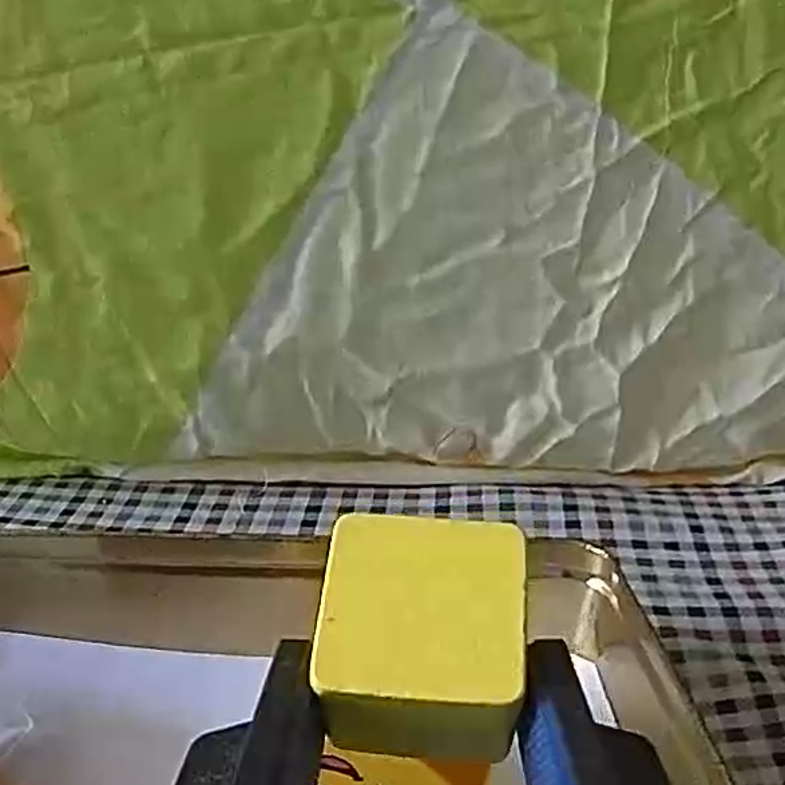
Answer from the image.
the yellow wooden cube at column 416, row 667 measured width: 28 mm
